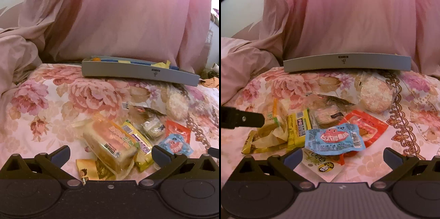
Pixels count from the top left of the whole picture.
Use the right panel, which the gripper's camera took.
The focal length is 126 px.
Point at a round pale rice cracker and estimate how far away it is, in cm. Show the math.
Pixel: (376, 97)
Endpoints: (361, 89), (392, 101)
Size in the image = √((392 - 361)² + (101 - 89)²) = 33 px
Actual size ≈ 7.3 cm
Distance = focal length × actual size / size in the image = 126 × 7.3 / 33 = 27.9 cm
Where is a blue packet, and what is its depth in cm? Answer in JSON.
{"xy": [333, 139], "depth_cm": 18.9}
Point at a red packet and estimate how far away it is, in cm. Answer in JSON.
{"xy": [365, 125], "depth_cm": 23.6}
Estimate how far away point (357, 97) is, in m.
0.287
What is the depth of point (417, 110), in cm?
27.6
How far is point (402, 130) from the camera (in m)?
0.228
